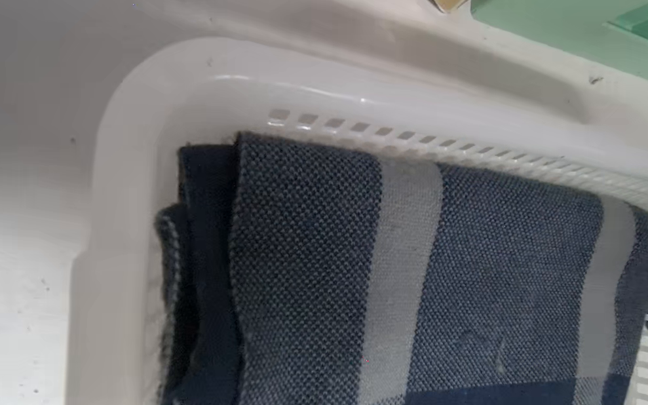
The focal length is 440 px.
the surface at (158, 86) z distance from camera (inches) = 5.3
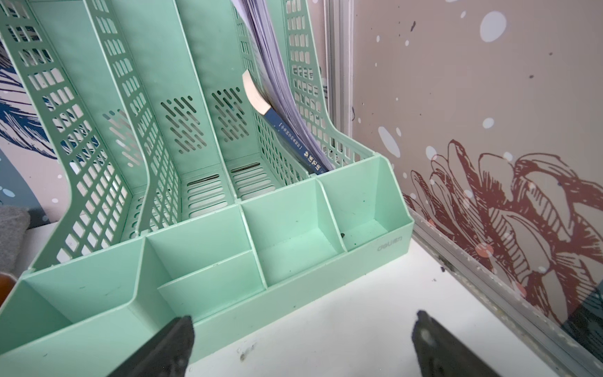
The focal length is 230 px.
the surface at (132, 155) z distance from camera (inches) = 15.3
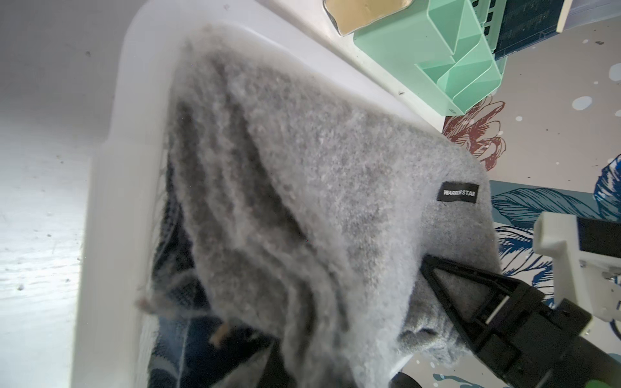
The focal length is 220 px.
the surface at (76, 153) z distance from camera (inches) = 5.3
